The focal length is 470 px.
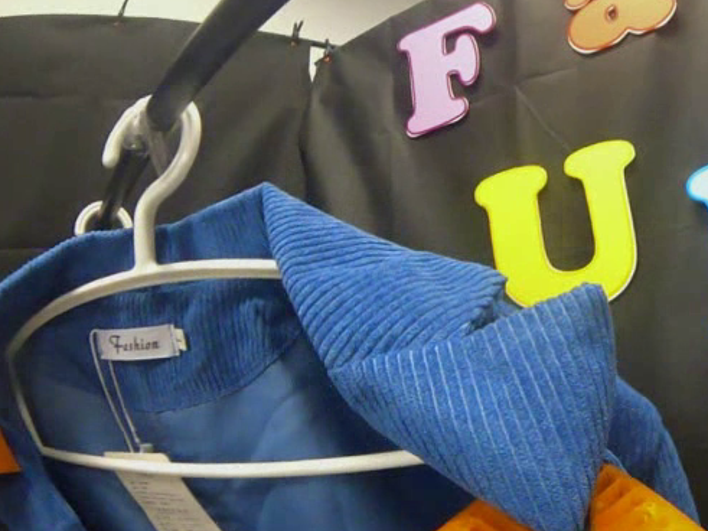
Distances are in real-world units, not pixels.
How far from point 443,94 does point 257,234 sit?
820mm

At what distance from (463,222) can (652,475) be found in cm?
73.0

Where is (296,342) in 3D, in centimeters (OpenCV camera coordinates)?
(-2.7, 3.6, 19.7)

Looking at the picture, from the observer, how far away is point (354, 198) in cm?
106.5

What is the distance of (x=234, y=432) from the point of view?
0.192m

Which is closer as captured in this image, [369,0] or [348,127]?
[348,127]

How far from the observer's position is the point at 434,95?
2.959 feet

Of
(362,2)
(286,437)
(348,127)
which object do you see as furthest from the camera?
(362,2)

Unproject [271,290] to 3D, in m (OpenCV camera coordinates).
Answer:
(-0.035, 0.012, 0.193)

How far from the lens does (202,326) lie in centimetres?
19.7

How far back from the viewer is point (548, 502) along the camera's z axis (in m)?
0.086

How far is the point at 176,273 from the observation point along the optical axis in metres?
0.186

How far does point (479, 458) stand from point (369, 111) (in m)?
1.046

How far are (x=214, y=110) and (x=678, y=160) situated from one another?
3.477 ft

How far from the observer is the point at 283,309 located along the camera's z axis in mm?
195

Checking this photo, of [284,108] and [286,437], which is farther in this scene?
[284,108]

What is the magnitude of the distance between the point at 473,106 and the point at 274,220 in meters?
0.766

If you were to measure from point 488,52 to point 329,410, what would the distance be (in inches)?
33.23

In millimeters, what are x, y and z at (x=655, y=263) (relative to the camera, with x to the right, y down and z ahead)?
(398, -1, 522)

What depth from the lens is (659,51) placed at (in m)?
0.529

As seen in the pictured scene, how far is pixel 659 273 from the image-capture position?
51.6cm

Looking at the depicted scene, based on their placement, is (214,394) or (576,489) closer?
(576,489)

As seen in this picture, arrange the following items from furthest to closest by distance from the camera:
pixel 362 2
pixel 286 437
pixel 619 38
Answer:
pixel 362 2 > pixel 619 38 > pixel 286 437
